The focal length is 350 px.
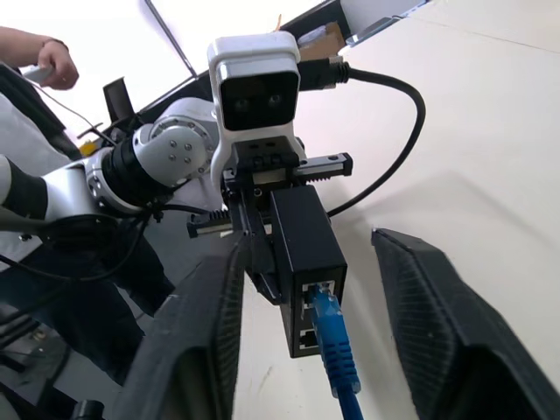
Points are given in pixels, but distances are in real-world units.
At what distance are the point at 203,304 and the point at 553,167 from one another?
277 mm

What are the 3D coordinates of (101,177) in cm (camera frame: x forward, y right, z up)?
(28.8, -14.6, 2.9)

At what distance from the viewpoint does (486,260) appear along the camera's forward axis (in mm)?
215

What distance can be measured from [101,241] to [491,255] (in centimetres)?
30.5

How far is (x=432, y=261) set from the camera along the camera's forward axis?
73 millimetres

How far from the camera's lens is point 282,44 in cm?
16.6

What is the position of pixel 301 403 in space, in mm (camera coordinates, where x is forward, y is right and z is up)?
(203, 16, -114)

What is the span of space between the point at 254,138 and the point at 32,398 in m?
0.590

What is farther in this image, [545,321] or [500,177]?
[500,177]

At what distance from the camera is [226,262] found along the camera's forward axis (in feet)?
0.247

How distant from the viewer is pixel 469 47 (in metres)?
0.405

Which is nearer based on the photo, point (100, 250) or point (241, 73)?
point (241, 73)

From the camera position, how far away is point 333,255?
127 millimetres

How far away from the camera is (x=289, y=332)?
0.146 meters

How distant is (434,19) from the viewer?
0.519 m

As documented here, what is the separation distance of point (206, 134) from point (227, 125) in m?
0.095

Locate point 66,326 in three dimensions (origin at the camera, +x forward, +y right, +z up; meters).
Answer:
(0.748, -0.459, -0.254)

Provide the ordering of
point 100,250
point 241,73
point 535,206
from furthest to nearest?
point 100,250 → point 535,206 → point 241,73

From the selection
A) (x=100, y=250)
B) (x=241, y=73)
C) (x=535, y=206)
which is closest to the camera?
(x=241, y=73)

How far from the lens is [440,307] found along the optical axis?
0.063m

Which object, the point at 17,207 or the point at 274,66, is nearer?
the point at 274,66

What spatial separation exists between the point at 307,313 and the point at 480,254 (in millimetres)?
147

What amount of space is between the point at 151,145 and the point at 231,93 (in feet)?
0.410
